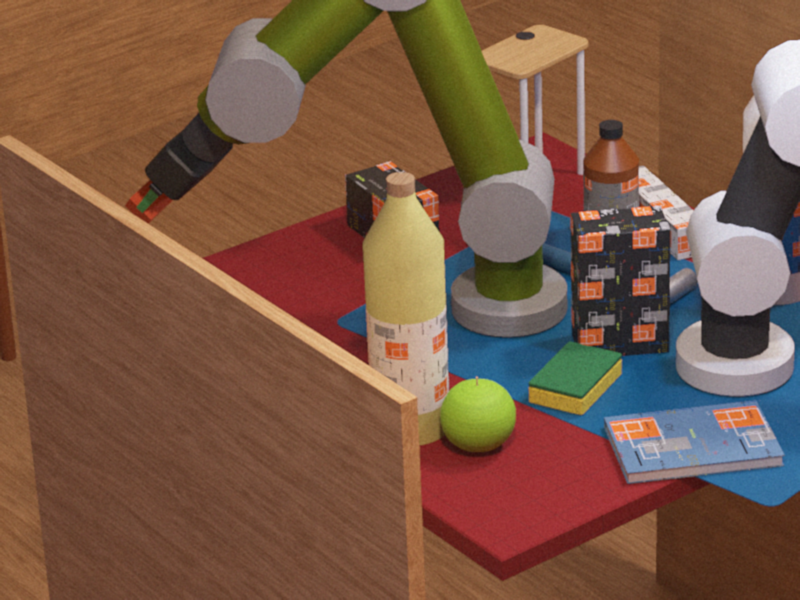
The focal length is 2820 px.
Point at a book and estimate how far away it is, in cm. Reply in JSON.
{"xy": [693, 442], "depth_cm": 310.4}
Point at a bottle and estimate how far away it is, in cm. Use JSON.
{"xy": [610, 171], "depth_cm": 347.9}
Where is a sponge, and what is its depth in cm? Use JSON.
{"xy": [575, 378], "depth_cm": 320.9}
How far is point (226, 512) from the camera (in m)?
3.141
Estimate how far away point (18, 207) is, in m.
3.329
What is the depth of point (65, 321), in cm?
332.5
